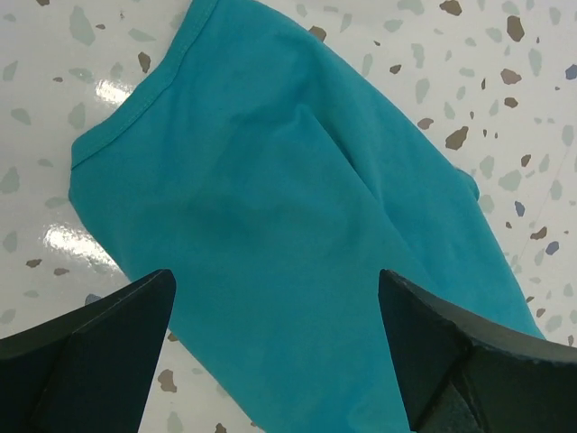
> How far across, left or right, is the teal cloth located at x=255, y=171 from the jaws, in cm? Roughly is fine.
2 cm to the left
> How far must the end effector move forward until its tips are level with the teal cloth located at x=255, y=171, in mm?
Roughly 104 mm
